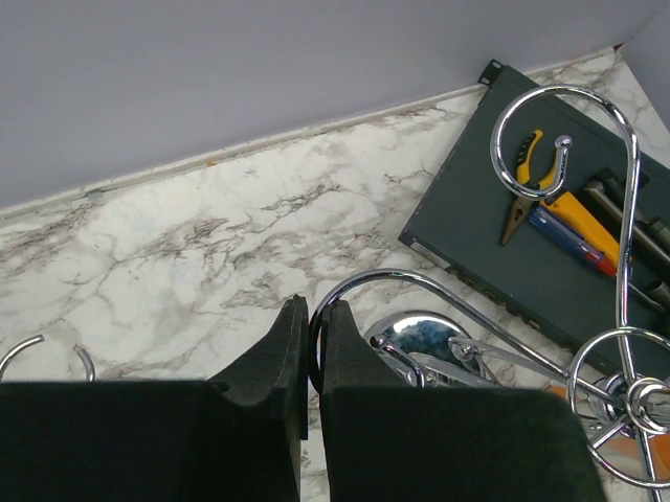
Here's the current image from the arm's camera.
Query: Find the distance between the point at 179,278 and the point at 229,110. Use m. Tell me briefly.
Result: Taking depth into account, the point at 179,278 and the point at 229,110 are 0.194 m apart.
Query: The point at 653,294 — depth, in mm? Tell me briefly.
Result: Looking through the camera, the point at 653,294 is about 473 mm away.
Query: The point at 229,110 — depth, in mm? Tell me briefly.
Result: The distance between the lens and the point at 229,110 is 450 mm.
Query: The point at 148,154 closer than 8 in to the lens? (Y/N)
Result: N
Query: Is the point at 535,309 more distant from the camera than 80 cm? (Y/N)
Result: N
